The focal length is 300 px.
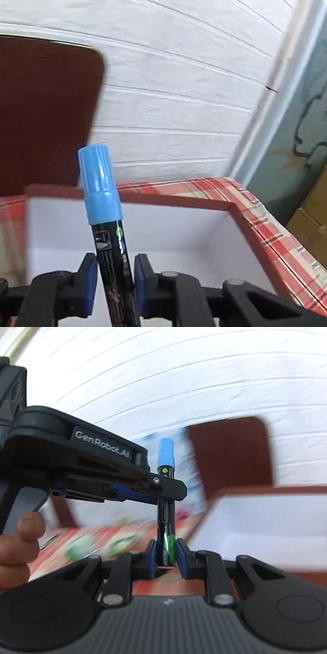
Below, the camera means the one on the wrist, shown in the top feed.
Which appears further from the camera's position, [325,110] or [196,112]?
[325,110]

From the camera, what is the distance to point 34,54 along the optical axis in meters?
0.330

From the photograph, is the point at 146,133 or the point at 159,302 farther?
the point at 146,133

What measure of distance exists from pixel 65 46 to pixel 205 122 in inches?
14.58

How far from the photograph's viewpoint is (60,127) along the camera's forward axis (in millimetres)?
409

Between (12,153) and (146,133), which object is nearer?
(12,153)

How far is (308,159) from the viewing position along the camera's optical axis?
117.7cm

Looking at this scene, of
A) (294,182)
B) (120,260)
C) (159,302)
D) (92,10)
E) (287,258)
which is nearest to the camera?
(159,302)

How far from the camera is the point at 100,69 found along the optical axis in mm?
404

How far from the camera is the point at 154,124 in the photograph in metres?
0.554

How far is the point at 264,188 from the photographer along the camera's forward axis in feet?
3.316

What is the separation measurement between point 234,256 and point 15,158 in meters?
0.330

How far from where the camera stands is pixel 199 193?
2.022ft

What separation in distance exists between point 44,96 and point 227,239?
0.315 meters

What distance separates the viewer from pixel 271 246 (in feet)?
1.781

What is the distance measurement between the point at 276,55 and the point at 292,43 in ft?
0.198

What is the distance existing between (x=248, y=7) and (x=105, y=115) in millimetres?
366

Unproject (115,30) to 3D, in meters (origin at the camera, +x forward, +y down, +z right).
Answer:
(0.403, -0.194, -0.063)

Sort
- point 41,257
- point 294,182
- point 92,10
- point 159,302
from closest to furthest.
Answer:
point 159,302 < point 41,257 < point 92,10 < point 294,182

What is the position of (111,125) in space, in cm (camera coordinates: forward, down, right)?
(49.4, -6.3, -8.6)

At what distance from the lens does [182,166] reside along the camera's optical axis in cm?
68.1

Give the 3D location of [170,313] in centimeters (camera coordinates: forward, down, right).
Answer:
(9.5, 5.1, 0.4)

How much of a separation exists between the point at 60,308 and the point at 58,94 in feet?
1.123
